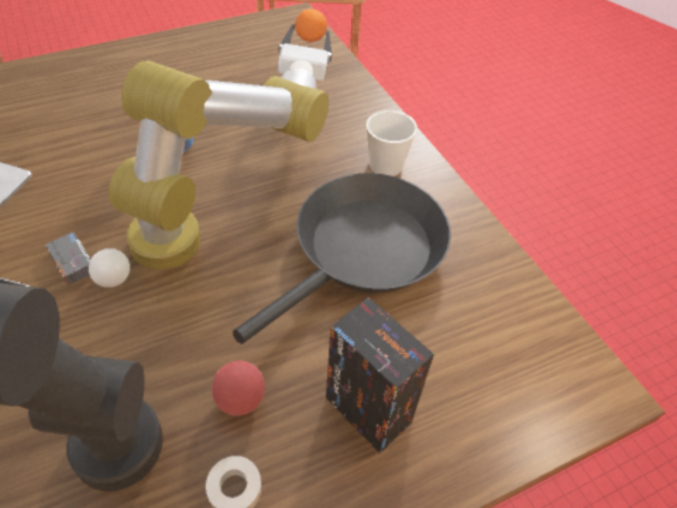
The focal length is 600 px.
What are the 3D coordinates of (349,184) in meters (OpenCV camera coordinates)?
(0.017, -0.119, 1.001)

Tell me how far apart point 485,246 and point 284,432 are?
44.1 cm

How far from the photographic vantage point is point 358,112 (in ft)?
3.869

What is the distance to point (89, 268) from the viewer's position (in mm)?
855

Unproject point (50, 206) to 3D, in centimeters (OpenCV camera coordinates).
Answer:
(-48.2, -7.9, 98.1)

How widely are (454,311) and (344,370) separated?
10.24 inches

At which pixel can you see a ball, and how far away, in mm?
[109, 267], 845 mm

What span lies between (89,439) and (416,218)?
1.934 feet

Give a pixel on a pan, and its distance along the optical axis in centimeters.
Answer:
[363, 240], 96.1 centimeters

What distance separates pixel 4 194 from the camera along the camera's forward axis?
978mm

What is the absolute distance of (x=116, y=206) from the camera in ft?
2.782

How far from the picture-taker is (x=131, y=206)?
0.827 m

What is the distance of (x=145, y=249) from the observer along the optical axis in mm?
889

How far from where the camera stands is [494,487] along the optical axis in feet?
2.401

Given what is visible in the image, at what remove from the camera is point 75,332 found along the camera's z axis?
0.834m
